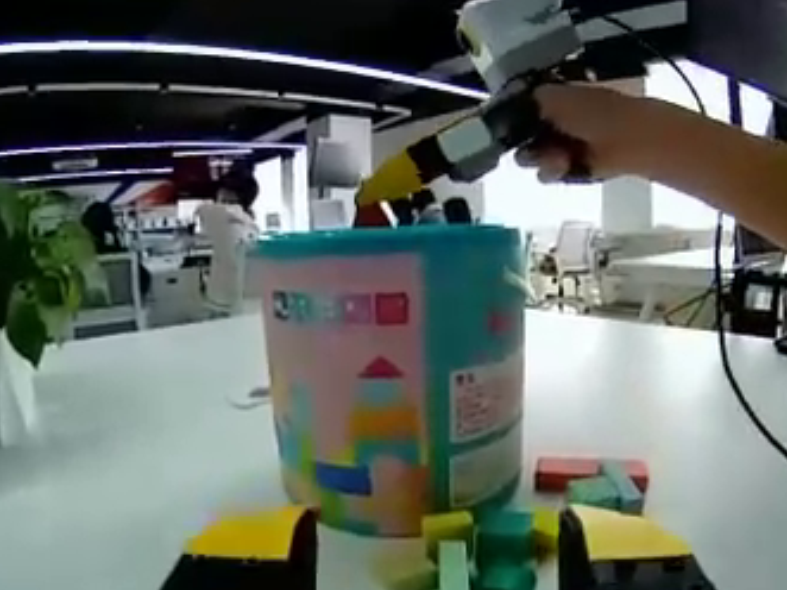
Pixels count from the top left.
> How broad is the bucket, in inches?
6.7 inches
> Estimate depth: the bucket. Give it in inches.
11.4 inches
